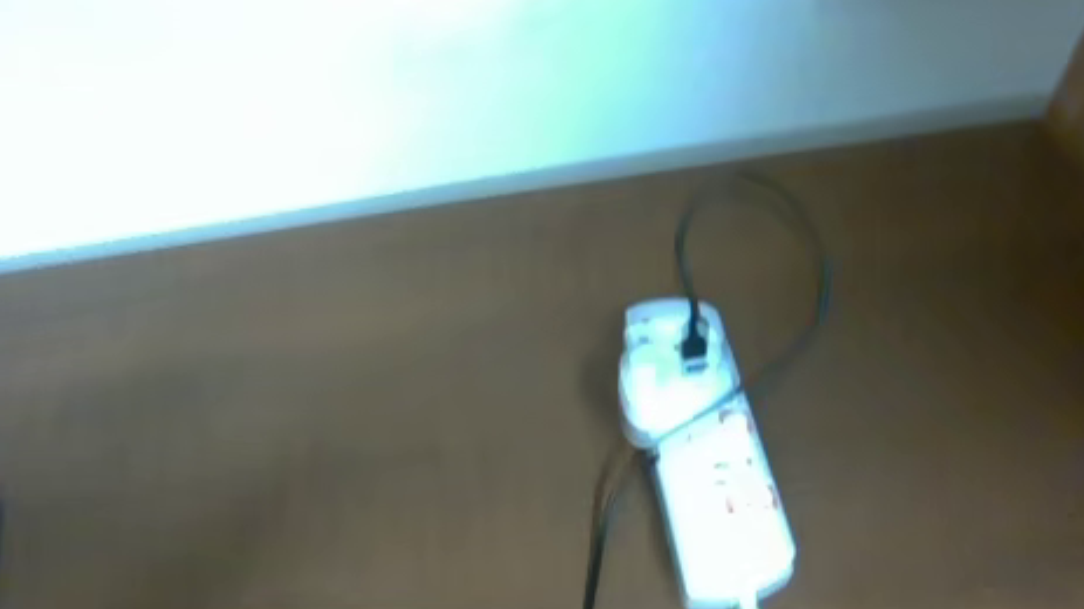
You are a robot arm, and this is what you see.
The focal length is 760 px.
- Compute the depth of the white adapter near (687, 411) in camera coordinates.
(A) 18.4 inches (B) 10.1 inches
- A
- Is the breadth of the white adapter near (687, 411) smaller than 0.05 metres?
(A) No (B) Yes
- A
